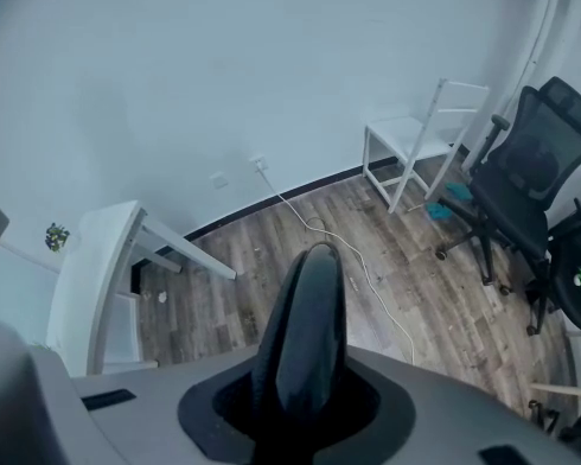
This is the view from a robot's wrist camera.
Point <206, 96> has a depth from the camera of 0.653 metres.
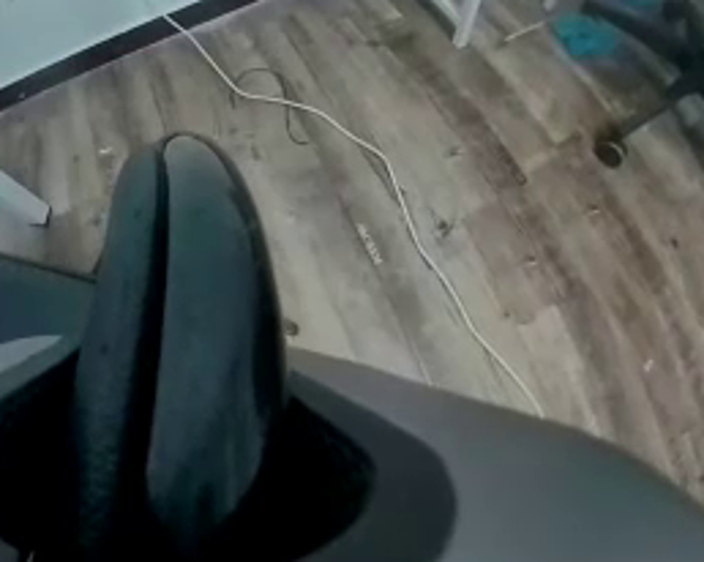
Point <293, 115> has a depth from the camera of 0.914 metres.
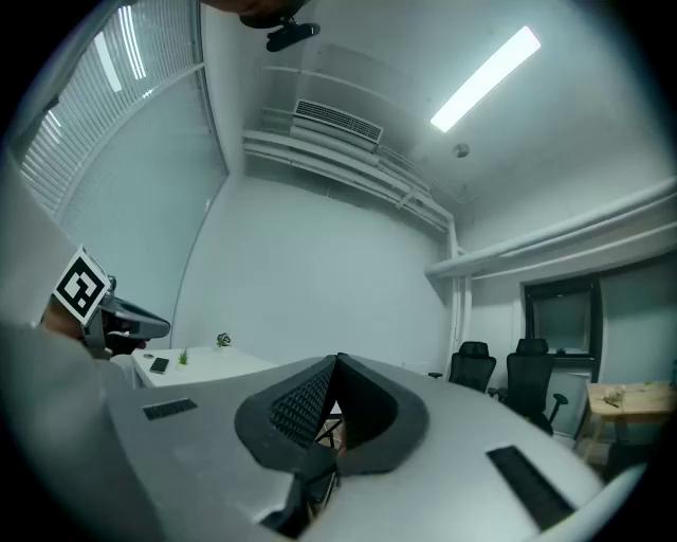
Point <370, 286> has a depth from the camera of 1.887 metres.
